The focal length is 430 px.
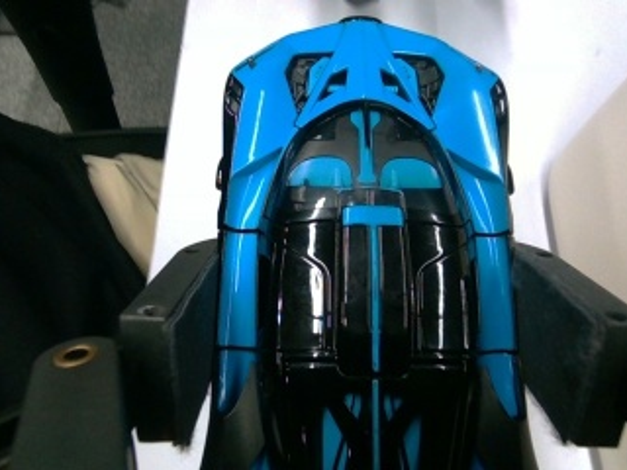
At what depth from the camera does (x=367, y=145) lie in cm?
8.7

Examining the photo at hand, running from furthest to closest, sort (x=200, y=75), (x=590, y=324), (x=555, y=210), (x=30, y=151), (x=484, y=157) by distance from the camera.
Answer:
1. (x=30, y=151)
2. (x=200, y=75)
3. (x=555, y=210)
4. (x=484, y=157)
5. (x=590, y=324)

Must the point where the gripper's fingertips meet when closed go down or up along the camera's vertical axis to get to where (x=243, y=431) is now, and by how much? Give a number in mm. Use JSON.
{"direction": "down", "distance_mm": 28}

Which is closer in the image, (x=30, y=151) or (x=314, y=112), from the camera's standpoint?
(x=314, y=112)

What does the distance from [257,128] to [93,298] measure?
24.1 centimetres

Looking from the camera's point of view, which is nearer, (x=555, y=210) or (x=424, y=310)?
(x=424, y=310)

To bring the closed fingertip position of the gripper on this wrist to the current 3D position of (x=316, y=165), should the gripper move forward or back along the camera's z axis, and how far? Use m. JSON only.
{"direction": "back", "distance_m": 0.025}

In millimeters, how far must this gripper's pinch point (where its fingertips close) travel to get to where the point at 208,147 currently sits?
148

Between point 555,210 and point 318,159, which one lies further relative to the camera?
point 555,210

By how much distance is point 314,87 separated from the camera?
90mm

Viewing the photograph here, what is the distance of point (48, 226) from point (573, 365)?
0.308 metres

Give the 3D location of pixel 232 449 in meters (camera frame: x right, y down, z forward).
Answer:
(-0.014, 0.038, 0.075)

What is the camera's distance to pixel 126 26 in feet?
3.759

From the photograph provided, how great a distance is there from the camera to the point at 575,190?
0.693 ft

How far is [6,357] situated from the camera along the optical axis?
23.6 cm

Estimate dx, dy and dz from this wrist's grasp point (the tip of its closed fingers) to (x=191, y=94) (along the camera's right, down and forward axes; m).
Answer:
(-0.081, -0.087, 0.133)

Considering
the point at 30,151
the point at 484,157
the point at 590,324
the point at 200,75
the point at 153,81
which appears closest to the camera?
the point at 590,324

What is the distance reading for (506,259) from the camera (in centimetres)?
8.4

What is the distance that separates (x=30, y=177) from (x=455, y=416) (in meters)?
0.327

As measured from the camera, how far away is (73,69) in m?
0.427

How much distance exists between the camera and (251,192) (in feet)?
0.282

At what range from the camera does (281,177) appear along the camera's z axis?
0.087 meters

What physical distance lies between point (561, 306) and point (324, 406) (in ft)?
0.147

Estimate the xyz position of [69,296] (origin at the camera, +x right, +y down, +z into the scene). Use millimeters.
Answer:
(-154, 39, 270)

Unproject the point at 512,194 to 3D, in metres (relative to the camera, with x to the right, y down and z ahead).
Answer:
(0.106, -0.021, 0.224)

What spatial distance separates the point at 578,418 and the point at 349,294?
43 mm
